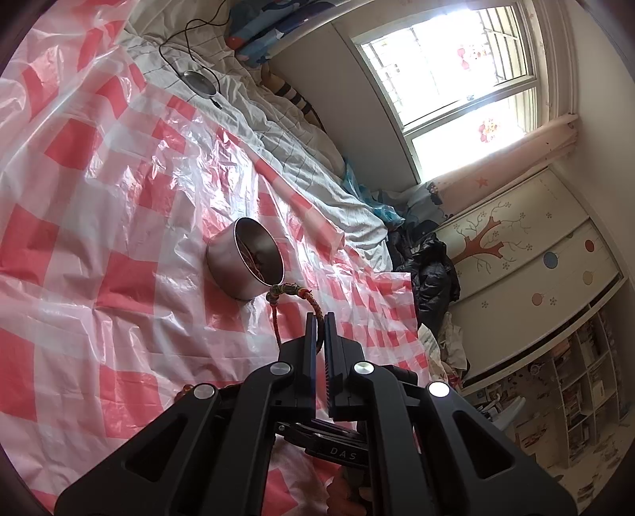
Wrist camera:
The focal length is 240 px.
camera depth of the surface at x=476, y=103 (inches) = 43
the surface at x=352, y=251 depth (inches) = 32
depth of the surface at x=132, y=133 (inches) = 8
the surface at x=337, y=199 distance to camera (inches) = 34
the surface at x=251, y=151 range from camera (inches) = 18
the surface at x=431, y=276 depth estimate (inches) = 42
